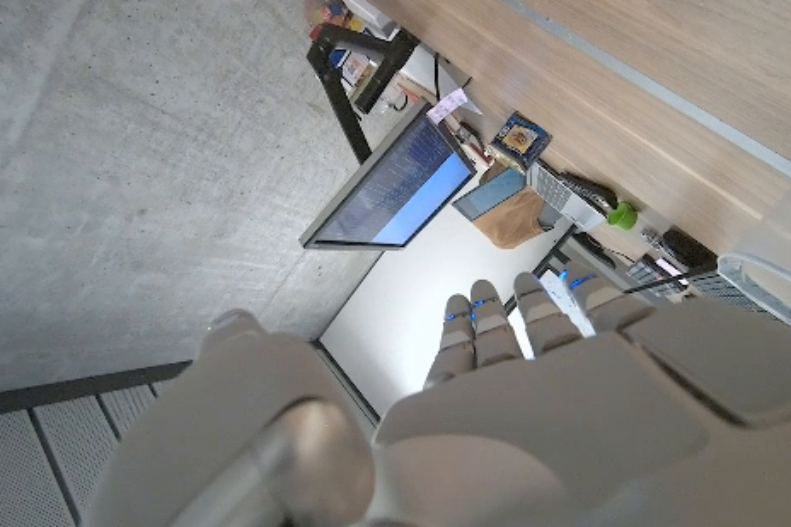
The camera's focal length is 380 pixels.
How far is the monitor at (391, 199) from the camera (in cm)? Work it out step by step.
True span ≈ 36.0 cm
Endpoints: (350, 247), (449, 133)
Span in pixels = √((449 - 350)² + (247 - 133)²) = 151 px
Distance = focal length × true span / span in pixels = 380 × 36.0 / 151 = 90.6 cm
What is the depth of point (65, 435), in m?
1.291
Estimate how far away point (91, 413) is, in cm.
139.8
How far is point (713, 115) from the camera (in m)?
0.301
